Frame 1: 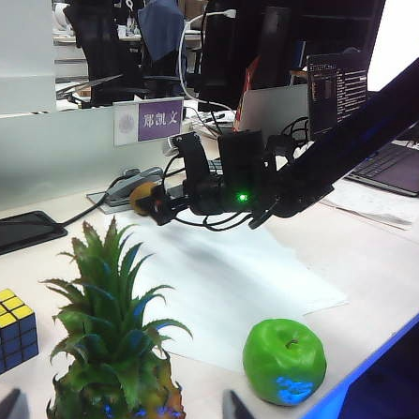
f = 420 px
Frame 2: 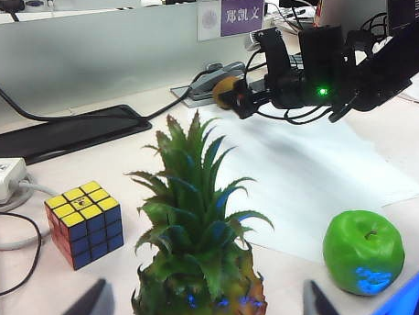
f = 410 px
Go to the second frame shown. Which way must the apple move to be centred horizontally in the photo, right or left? left
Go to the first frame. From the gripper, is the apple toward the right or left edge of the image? right
